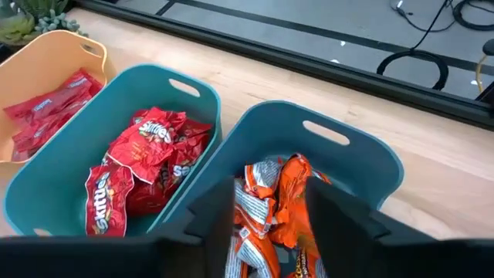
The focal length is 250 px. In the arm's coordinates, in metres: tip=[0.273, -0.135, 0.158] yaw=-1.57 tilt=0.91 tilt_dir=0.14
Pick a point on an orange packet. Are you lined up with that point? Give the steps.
Orange packet: pixel (255, 248)
Spot straight below the gripper: (287, 236)
Gap right in the picture ≈ -0.028 m
Gap up in the picture ≈ -0.009 m
Picture right, in the arm's axes = (cos(yaw), sin(yaw)) = (cos(-1.57), sin(-1.57)) = (0.001, -1.000)
Picture up, in the arm's axes = (-sin(yaw), cos(yaw)) = (1.000, 0.001)
Move = gap right * picture right + gap up * picture up = -0.028 * (0.001, -1.000) + (-0.009) * (1.000, 0.001) = (-0.009, 0.028) m
Goal = tip + move = (0.273, -0.135) + (-0.009, 0.028) = (0.264, -0.107) m
Distance to move = sqrt((-0.009)^2 + 0.028^2) = 0.029 m
Lined up (within 0.02 m)? 0.029 >= 0.02, so no
